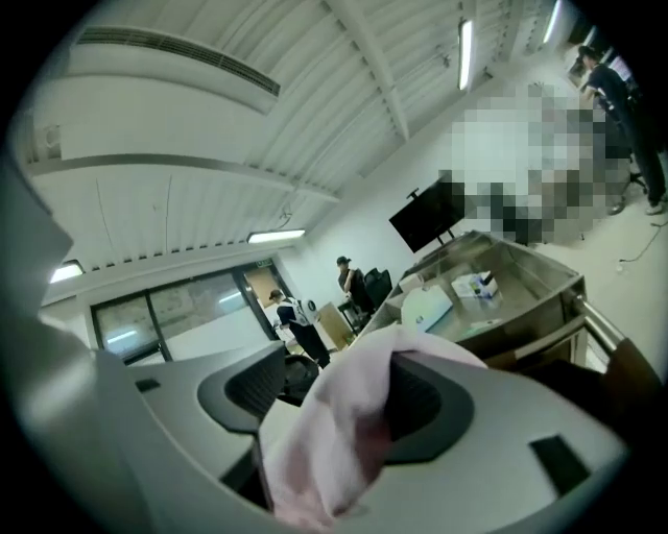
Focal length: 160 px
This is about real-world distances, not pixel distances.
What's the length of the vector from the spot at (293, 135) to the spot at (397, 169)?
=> About 6.6 ft
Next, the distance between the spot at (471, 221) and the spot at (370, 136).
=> About 7.2 ft
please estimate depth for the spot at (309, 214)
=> About 11.0 ft
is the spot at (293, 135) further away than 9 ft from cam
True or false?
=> False
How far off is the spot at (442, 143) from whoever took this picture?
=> About 6.7 ft
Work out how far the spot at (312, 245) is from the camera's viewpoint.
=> About 12.8 ft
